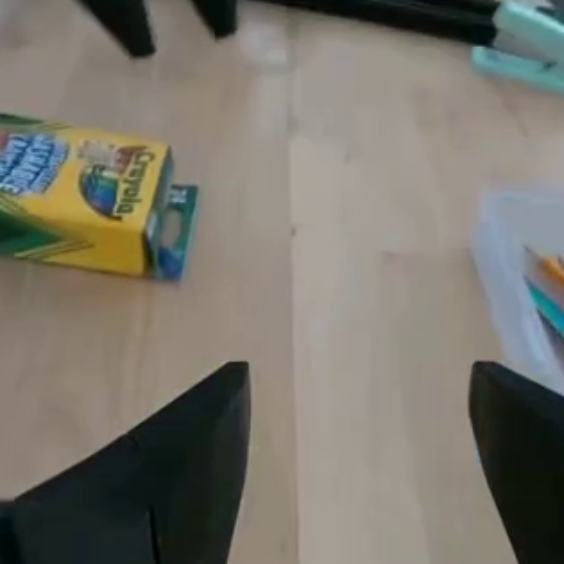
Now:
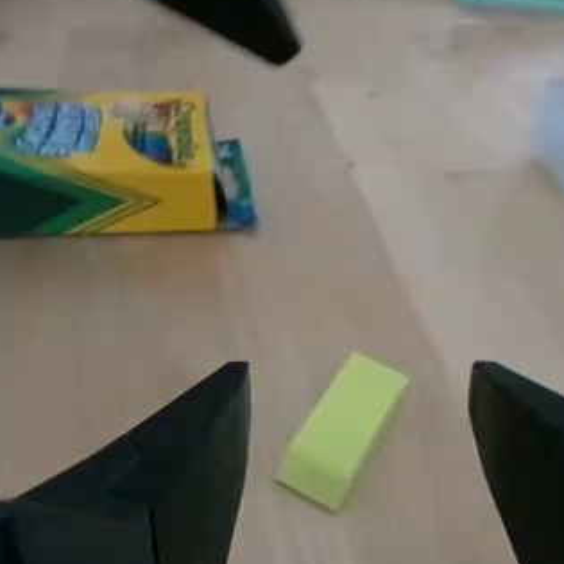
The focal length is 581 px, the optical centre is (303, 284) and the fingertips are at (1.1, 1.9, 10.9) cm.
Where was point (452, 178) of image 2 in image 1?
[388, 258]
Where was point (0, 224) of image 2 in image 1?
out of view
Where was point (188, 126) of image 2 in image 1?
[141, 177]
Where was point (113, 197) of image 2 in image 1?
[52, 236]
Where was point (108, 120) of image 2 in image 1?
[71, 160]
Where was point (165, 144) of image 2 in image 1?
[113, 192]
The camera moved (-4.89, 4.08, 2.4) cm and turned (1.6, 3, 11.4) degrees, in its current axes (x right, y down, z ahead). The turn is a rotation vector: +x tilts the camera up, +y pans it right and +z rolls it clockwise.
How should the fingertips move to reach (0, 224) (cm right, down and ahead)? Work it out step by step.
Same point in image 1: out of view, so can't triangulate
Depth by eye ≈ 21.3 cm
Right of the camera = (x - centre x) × depth / focal length = (0 - 303) × 21.3 / 581 = -11.1 cm
Down from the camera = (y - centre y) × depth / focal length = (224 - 284) × 21.3 / 581 = -2.2 cm
Offset = (right, down, depth) - fingertips = (-11.1, -2.2, 21.3) - (1.1, 1.9, 10.9) = (-12.2, -4.1, 10.4) cm
Between the fingers? no
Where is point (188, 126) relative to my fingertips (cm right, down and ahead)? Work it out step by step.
Same point in image 1: (141, 177)
Lens distortion: small
Corrected for the turn = (141, 177) rotated by (-1.6, -3, -11.4) degrees = (92, 229)
Parallax in y = 229 - 126 = 103 px
Pixels from centre = 229 - 284 = -55 px
Depth = (focal length × move down - pixels from centre × move ahead) / parallax = (581 × 4.08 - (-55) × 2.4) / 103 = (2370.48 - (-132)) / 103 = 2502.48 / 103 = 24.3 cm
Right of the camera = (x - centre x) × depth / focal length = (188 - 303) × 24.3 / 581 = -4.8 cm
Down from the camera = (y - centre y) × depth / focal length = (126 - 284) × 24.3 / 581 = -6.6 cm
Offset = (right, down, depth) - fingertips = (-4.8, -6.6, 24.3) - (1.1, 1.9, 10.9) = (-5.9, -8.5, 13.4) cm
Between the fingers? no
